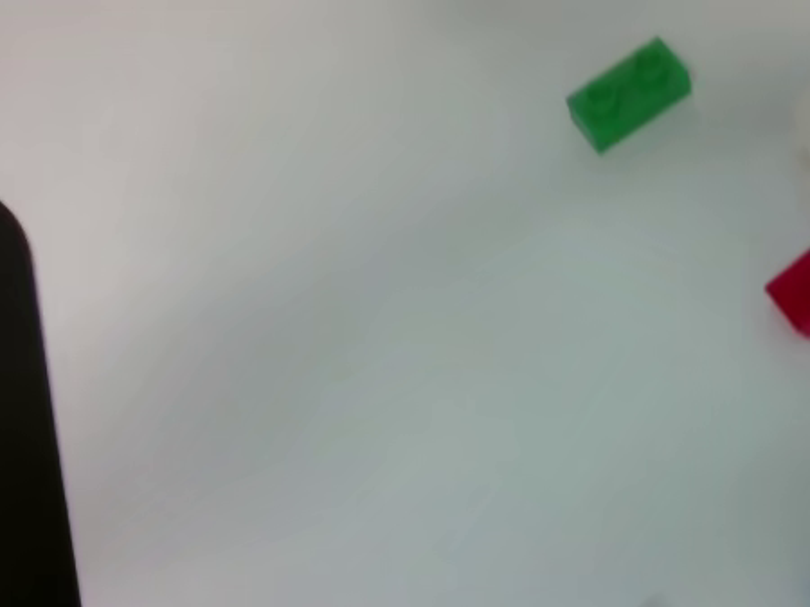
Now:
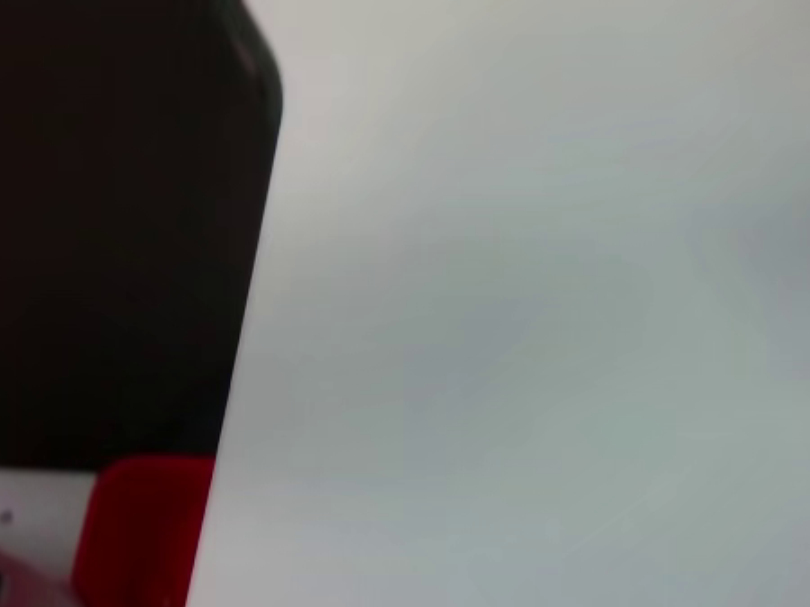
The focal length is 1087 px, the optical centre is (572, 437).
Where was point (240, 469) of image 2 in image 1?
[102, 565]
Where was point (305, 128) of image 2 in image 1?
[57, 264]
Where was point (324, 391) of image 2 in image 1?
[149, 473]
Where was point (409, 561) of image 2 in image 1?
[266, 581]
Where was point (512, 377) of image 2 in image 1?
[299, 398]
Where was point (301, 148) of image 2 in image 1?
[60, 281]
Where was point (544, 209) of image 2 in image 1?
[278, 250]
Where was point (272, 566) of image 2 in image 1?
out of view
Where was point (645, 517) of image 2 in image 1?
[445, 467]
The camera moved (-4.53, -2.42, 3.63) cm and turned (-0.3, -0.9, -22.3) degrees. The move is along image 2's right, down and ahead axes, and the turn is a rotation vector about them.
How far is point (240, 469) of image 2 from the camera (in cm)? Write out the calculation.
In image 1: (102, 565)
Lens distortion: small
Corrected for the turn = (102, 565) rotated by (0.3, 0.9, 22.3) degrees = (110, 375)
Parallax in x = 110 - 240 = -130 px
Pixels from centre = 110 - 572 = -462 px
Depth = (focal length * move right - pixels from centre * move ahead) / parallax = (1087 * (-4.53) - (-462) * 3.63) / (-130) = (-4924.11 - (-1677.06)) / (-130) = -3247.05 / (-130) = 25.0 cm
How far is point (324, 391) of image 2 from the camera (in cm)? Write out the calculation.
In image 1: (149, 473)
Lens distortion: small
Corrected for the turn = (149, 473) rotated by (0.3, 0.9, 22.3) degrees = (187, 308)
Parallax in x = 187 - 324 = -137 px
Pixels from centre = 187 - 572 = -385 px
Depth = (focal length * move right - pixels from centre * move ahead) / parallax = (1087 * (-4.53) - (-385) * 3.63) / (-137) = (-4924.11 - (-1397.55)) / (-137) = -3526.56 / (-137) = 25.7 cm
